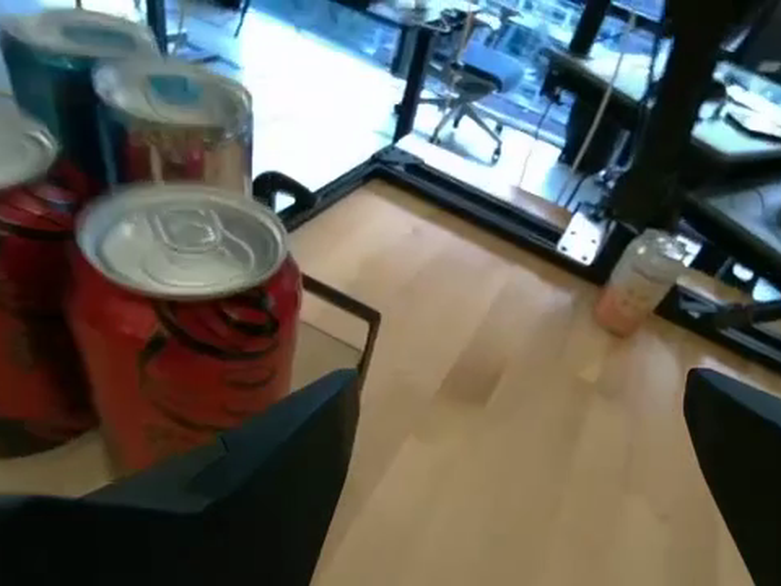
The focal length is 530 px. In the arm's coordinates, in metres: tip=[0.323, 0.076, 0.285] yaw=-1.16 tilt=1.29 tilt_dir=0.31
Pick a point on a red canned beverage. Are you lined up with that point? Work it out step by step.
Red canned beverage: pixel (183, 308)
Where the gripper would land if it went straight down: below the picture
Gap right in the picture ≈ -0.086 m
Gap up in the picture ≈ 0.050 m
Picture right, in the arm's axes = (cos(yaw), sin(yaw)) = (cos(-1.16), sin(-1.16)) = (0.399, -0.917)
Picture up, in the arm's axes = (-sin(yaw), cos(yaw)) = (0.917, 0.399)
Move = gap right × picture right + gap up × picture up = -0.086 × (0.399, -0.917) + 0.050 × (0.917, 0.399) = (0.012, 0.099) m
Goal = tip + move = (0.323, 0.076) + (0.012, 0.099) = (0.335, 0.175) m
Distance to move = √(0.012² + 0.099²) = 0.100 m
Lined up (within 0.02 m)? 0.100 ≥ 0.02, so no
